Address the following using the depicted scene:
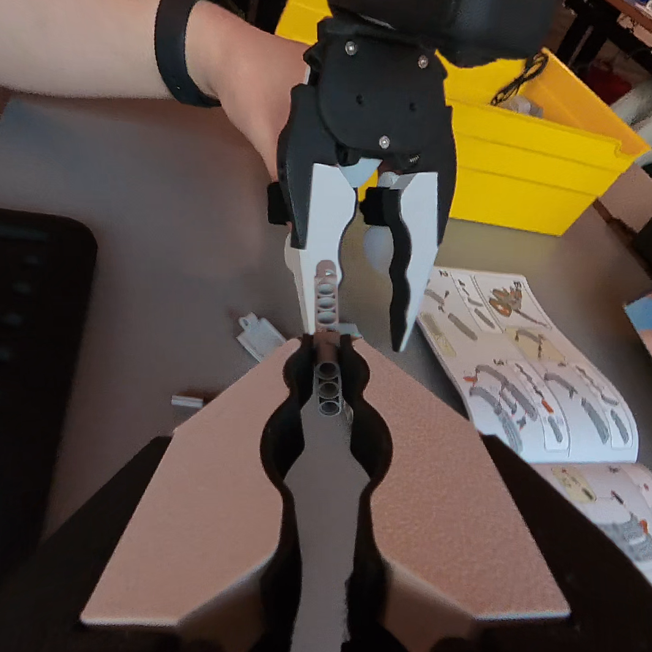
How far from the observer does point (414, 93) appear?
25.9cm

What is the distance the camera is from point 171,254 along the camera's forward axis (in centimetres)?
32.4

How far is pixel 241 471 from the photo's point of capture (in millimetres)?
85

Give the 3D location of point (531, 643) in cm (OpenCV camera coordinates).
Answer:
(2.5, 4.0, 5.6)

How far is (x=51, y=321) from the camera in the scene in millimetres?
239

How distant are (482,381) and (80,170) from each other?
1.006ft

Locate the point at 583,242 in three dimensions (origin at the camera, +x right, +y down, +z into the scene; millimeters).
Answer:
(262, -80, 512)

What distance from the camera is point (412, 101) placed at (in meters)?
0.258

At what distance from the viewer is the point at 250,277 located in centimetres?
33.2

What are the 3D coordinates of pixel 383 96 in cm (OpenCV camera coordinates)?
(2.8, -10.7, 25.2)

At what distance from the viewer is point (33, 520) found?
18.1 centimetres

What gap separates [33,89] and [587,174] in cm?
42.6

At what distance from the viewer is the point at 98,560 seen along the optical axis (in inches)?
2.70

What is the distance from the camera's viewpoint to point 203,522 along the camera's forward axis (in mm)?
75
